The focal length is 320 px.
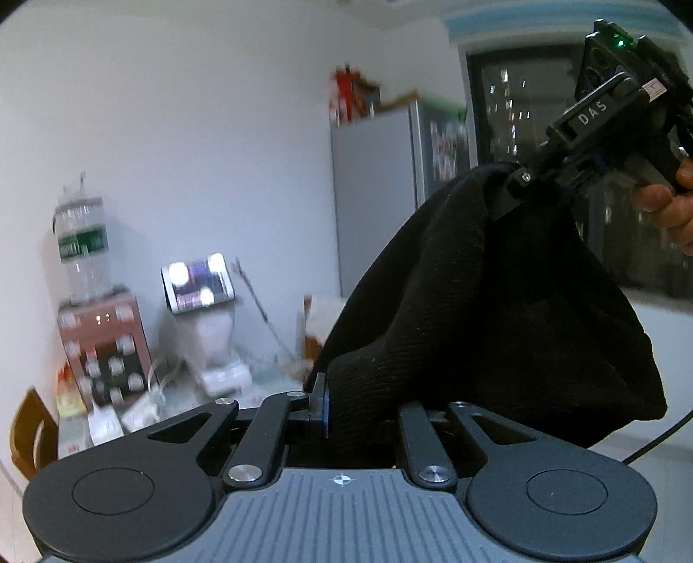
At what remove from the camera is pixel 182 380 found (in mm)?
902

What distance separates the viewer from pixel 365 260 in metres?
1.538

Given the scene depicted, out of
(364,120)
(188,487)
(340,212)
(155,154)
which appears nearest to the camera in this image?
(188,487)

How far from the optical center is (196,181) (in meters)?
1.071

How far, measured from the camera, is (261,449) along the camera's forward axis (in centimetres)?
6.9

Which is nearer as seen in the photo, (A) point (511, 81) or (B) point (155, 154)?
(B) point (155, 154)

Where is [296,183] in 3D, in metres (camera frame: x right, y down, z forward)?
(-0.202, -0.528, 1.398)

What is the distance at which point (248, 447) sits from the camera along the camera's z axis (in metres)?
0.069

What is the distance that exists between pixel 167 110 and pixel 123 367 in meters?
0.908

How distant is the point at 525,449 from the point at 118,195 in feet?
3.956

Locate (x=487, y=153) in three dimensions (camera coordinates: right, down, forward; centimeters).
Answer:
(72.1, -72.2, 136.1)

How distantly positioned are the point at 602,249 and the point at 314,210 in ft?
4.935

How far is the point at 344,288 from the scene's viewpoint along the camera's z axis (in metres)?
1.674

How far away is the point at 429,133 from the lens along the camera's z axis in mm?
1198

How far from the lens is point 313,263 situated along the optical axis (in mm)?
1543

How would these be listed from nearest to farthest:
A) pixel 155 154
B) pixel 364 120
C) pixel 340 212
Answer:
pixel 155 154
pixel 364 120
pixel 340 212

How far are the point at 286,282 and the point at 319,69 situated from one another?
1094 mm

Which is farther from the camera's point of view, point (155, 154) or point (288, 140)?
point (288, 140)

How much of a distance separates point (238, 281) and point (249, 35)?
1.131 meters

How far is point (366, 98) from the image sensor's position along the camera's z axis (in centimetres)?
149.5

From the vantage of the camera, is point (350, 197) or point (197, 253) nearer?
point (197, 253)

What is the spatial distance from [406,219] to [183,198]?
35.61 inches

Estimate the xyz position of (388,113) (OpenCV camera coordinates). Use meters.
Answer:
(0.206, -0.820, 1.250)
